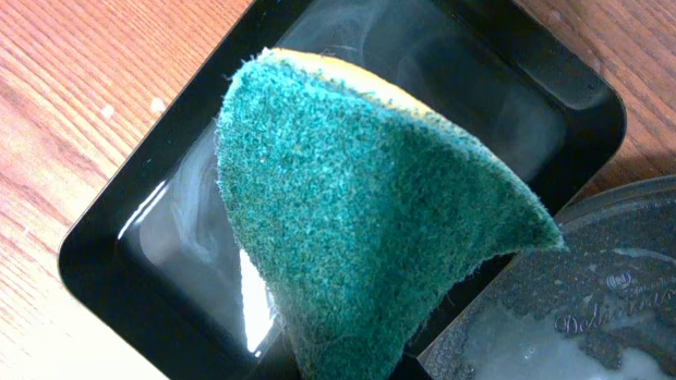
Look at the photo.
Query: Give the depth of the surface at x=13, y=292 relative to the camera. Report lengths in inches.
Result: 9.5 in
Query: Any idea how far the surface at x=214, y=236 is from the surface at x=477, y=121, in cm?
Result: 18.0 cm
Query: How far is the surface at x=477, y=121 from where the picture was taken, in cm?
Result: 21.5 cm
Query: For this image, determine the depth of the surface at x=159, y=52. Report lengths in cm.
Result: 22.5 cm
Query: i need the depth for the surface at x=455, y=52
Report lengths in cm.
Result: 21.3 cm
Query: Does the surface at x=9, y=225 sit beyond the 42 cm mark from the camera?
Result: No
